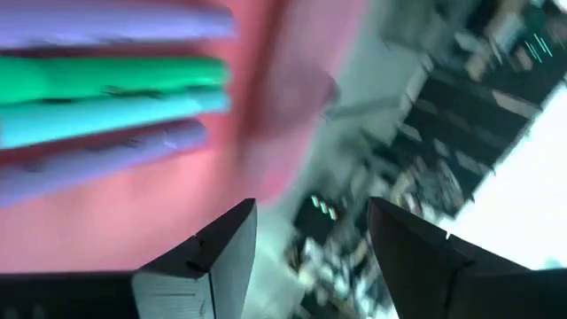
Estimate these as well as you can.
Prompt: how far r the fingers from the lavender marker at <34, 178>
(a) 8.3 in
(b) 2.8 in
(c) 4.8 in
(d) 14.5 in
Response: c

